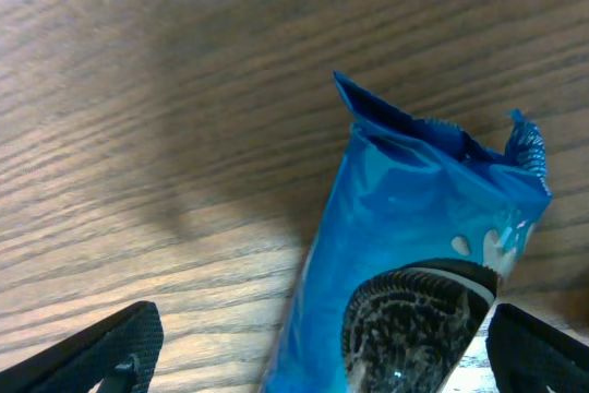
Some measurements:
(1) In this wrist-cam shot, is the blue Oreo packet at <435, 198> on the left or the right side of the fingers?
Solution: right
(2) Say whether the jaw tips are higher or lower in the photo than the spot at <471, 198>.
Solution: lower
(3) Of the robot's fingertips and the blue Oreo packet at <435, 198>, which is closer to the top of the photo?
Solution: the blue Oreo packet at <435, 198>
